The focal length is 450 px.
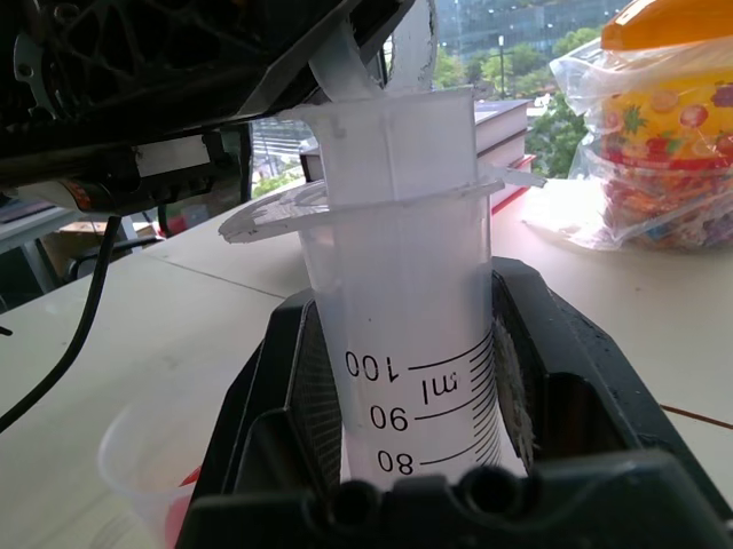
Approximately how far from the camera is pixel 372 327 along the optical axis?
0.251 feet

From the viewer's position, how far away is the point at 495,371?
8.6 centimetres

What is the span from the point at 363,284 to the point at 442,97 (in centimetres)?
3.1

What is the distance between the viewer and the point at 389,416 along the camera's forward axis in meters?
0.08

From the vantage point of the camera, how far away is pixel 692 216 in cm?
37.6

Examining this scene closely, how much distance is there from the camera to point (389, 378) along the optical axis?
79mm

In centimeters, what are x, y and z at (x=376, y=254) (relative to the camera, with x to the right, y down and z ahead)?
(0.2, -0.3, 7.3)

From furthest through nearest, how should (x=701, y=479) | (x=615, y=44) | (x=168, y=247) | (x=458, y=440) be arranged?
(x=168, y=247) → (x=615, y=44) → (x=458, y=440) → (x=701, y=479)

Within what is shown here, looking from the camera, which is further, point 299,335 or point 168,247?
point 168,247

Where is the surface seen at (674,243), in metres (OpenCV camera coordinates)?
(0.275, -0.027, 0.394)

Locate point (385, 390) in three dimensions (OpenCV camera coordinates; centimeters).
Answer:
(0.4, 2.1, 8.0)

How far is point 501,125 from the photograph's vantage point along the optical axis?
54.3cm

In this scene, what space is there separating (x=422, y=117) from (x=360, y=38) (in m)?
0.02

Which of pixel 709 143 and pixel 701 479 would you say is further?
pixel 709 143

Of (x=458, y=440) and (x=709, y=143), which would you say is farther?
(x=709, y=143)

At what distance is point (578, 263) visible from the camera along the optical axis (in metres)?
0.44

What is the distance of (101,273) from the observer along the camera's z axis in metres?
0.16

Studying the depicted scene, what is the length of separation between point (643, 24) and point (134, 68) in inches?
14.56

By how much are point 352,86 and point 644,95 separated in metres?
0.38

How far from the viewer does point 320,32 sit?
6.6 centimetres

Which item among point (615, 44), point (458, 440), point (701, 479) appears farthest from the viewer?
point (615, 44)

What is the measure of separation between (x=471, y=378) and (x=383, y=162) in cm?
4.1
